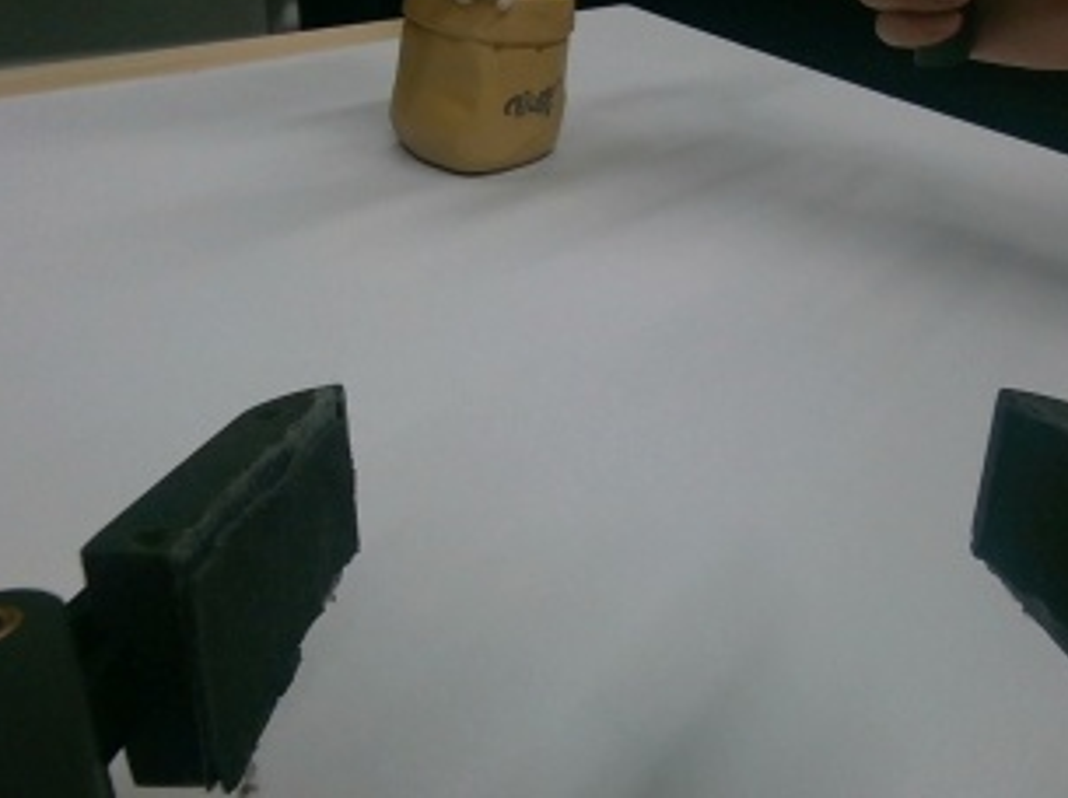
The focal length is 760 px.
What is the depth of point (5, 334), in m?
0.223
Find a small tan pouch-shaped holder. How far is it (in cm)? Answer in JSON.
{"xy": [481, 57], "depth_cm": 32.4}
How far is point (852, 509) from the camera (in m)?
0.224
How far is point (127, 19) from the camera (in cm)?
152.6
